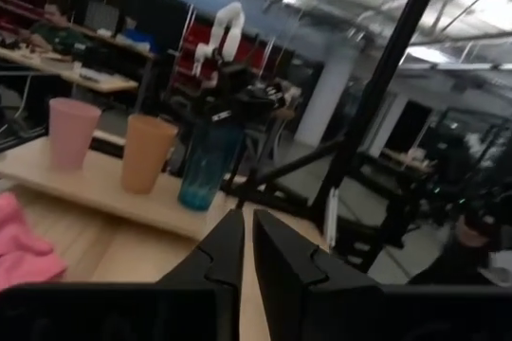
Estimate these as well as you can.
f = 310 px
Check whether the orange-brown cup lies right of the TCP.
Answer:
no
If we only count the gripper's forward direction, how far is the orange-brown cup from the fingertips, in inches?
Answer:
roughly 15.5 in
